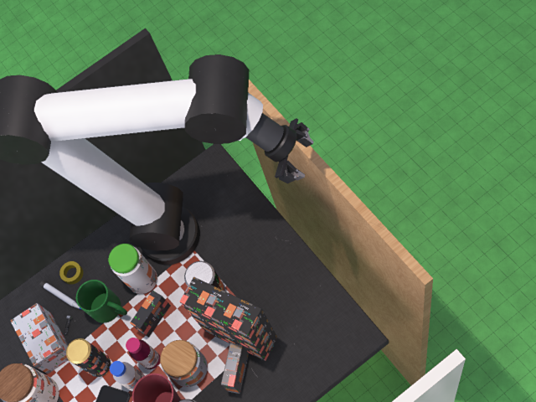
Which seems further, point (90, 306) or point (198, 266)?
point (90, 306)

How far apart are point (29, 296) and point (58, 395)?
0.255 m

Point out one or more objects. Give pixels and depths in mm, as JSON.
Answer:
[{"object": "jar", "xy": [183, 363], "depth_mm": 1655}]

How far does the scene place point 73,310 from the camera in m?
1.850

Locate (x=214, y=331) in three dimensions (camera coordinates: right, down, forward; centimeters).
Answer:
(-11.2, 27.5, 170.4)

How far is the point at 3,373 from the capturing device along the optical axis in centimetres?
165.9

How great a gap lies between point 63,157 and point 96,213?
0.835 meters

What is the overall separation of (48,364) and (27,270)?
0.572 m

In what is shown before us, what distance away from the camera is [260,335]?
161.8cm

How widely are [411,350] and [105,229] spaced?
2.726 feet

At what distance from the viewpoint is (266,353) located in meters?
1.712

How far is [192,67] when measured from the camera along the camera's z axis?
141.7 centimetres

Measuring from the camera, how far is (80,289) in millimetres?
1773

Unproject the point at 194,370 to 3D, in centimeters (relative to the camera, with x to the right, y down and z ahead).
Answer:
(-15.1, 34.9, 166.4)

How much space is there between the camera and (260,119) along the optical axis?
1434 millimetres

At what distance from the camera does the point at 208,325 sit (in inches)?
65.80

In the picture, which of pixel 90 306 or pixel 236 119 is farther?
pixel 90 306

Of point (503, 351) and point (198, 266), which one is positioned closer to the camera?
point (198, 266)
